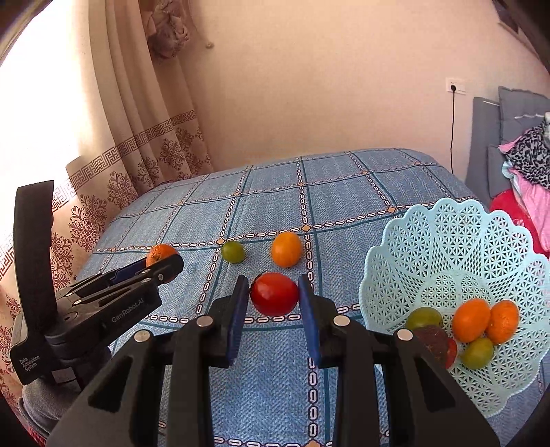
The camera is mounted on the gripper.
Ranking pixel (x=261, y=218) and pixel (x=154, y=348) by depth, the farther comes out as pixel (x=261, y=218).
The range from the camera to pixel (x=112, y=286) is 11.3 cm.
From where the picture was taken, pixel (x=283, y=409) is about 12.5 cm away.
